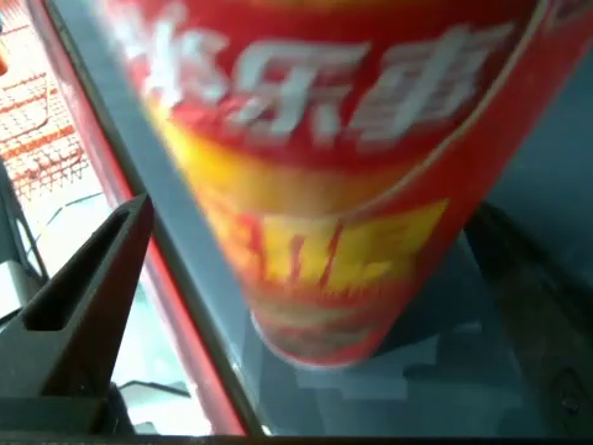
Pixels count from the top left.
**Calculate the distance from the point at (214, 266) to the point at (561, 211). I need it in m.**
0.185m

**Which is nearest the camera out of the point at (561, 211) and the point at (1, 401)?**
the point at (1, 401)

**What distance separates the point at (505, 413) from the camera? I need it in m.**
0.169m

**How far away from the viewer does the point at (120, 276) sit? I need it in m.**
0.095m

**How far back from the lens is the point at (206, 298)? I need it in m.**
0.193m

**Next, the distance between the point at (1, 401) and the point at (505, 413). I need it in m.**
0.180m

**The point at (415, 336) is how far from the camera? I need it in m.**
0.185m

